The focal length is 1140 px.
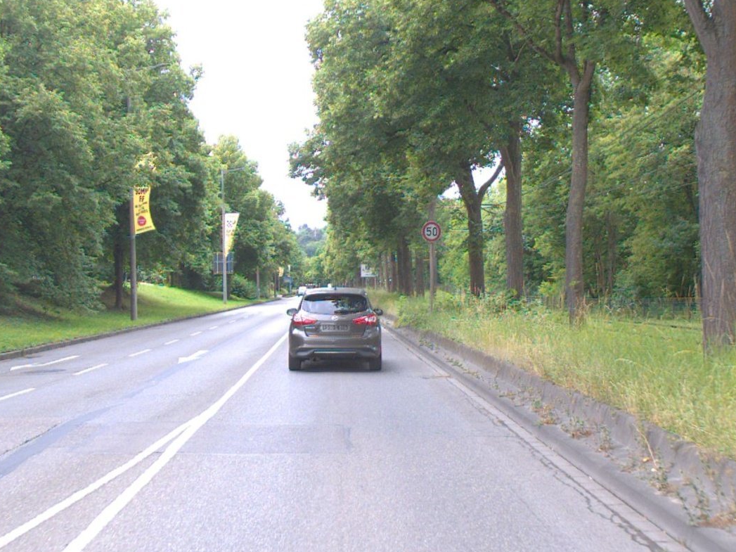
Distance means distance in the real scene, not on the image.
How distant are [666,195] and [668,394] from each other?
46.6 metres

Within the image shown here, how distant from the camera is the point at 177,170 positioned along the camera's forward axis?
5772cm

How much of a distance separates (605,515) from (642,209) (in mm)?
61793

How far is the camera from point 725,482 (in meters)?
7.36

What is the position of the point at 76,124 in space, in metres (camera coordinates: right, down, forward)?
(-10.11, -5.02, 39.44)

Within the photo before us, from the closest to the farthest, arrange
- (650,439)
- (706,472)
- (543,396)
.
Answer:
(706,472) < (650,439) < (543,396)

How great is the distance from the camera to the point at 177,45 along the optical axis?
2409 inches

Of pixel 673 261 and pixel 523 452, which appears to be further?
pixel 673 261

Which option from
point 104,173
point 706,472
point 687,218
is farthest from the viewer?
point 687,218

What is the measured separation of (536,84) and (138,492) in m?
19.9

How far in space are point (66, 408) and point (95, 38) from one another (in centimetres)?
3600

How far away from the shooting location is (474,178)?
37.6m

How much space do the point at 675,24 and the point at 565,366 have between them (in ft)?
21.3

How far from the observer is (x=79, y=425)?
12.6 m

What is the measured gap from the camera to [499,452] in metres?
10.8

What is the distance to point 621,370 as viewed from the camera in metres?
11.1

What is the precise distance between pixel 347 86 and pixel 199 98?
3296cm

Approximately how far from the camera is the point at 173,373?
798 inches

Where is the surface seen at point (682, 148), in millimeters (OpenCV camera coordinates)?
(14551, -5612, 52724)

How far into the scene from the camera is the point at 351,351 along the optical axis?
66.9ft

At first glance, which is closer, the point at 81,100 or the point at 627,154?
the point at 81,100

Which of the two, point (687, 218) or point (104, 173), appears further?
point (687, 218)

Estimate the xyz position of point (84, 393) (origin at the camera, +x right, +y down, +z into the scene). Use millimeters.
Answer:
(-4264, 1681, 16991)
